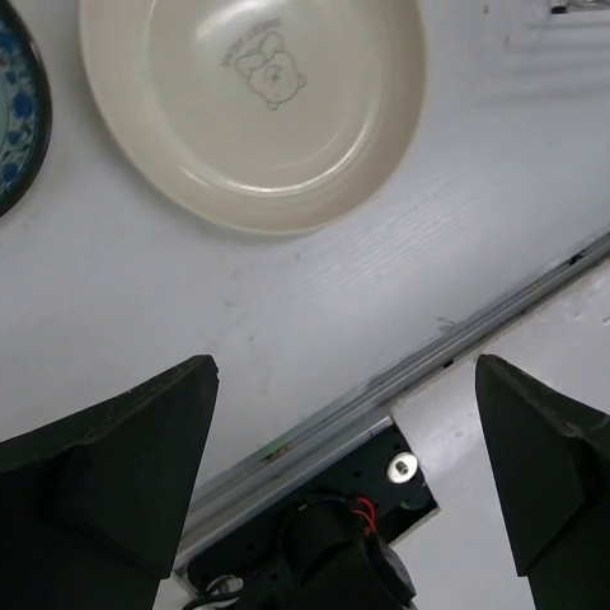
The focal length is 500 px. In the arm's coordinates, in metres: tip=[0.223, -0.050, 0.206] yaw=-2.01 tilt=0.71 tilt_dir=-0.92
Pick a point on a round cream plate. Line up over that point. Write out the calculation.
Round cream plate: pixel (270, 113)
Going straight down, the gripper lands at: (240, 261)
Gap right in the image ≈ 0.023 m
Gap up in the image ≈ 0.092 m
Image right, in the arm's axes = (cos(yaw), sin(yaw)) = (cos(-2.01), sin(-2.01)) = (-0.425, -0.905)
Image up, in the arm's axes = (-sin(yaw), cos(yaw)) = (0.905, -0.425)
Move = gap right × image right + gap up × image up = 0.023 × (-0.425, -0.905) + 0.092 × (0.905, -0.425) = (0.073, -0.060) m
Goal = tip + move = (0.223, -0.050) + (0.073, -0.060) = (0.296, -0.110) m
Distance to move = √(0.073² + (-0.060)²) = 0.094 m
Lined up before moving (within 0.02 m)? 0.094 ≥ 0.02, so no
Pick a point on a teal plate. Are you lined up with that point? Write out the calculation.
Teal plate: pixel (0, 92)
Going straight down, the gripper lands at: (240, 261)
Gap right in the image ≈ -0.114 m
Gap up in the image ≈ 0.098 m
Image right, in the arm's axes = (cos(yaw), sin(yaw)) = (cos(-2.01), sin(-2.01)) = (-0.425, -0.905)
Image up, in the arm's axes = (-sin(yaw), cos(yaw)) = (0.905, -0.425)
Move = gap right × image right + gap up × image up = -0.114 × (-0.425, -0.905) + 0.098 × (0.905, -0.425) = (0.137, 0.062) m
Goal = tip + move = (0.223, -0.050) + (0.137, 0.062) = (0.360, 0.012) m
Distance to move = √(0.137² + 0.062²) = 0.150 m
Lined up (within 0.02 m)? 0.150 ≥ 0.02, so no
